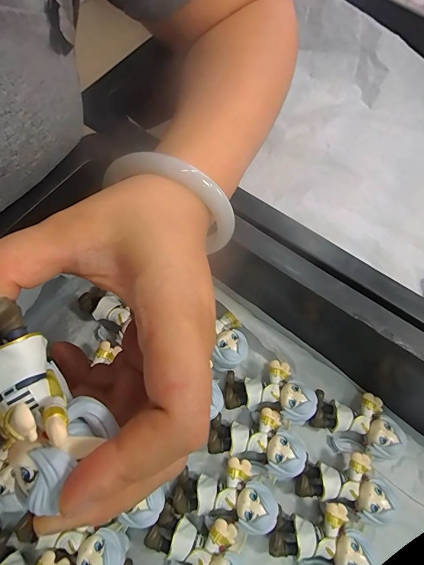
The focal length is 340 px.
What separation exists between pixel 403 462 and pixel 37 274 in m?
0.27

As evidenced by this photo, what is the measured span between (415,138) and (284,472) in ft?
1.05

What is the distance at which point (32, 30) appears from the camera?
152 millimetres

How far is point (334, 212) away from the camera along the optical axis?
0.924 ft

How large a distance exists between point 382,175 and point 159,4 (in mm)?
226

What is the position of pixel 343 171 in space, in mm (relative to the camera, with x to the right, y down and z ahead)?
(115, -98, 295)

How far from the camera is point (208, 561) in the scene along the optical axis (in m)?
0.20

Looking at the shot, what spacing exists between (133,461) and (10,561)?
17.7 cm

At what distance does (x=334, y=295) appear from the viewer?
19.9 centimetres

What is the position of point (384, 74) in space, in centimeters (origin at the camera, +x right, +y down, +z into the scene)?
(17.2, -20.9, 33.5)

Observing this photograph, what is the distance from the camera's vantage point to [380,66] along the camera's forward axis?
33.4cm

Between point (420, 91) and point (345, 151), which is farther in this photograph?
point (420, 91)

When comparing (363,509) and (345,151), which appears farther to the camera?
(345,151)

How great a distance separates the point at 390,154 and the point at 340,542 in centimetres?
30.7

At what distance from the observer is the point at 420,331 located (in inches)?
7.76

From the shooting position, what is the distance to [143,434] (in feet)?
0.29

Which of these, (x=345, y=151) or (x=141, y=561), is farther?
(x=345, y=151)

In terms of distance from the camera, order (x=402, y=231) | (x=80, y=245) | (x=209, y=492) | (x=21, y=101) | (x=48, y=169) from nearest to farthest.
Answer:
1. (x=80, y=245)
2. (x=21, y=101)
3. (x=48, y=169)
4. (x=209, y=492)
5. (x=402, y=231)

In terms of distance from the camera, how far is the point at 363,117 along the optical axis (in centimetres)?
33.2

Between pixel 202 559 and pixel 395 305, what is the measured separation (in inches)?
7.16

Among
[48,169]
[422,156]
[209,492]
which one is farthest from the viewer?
[422,156]

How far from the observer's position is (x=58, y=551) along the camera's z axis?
0.19 m

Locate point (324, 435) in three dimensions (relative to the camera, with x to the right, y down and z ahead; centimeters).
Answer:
(8.1, 11.0, 25.2)
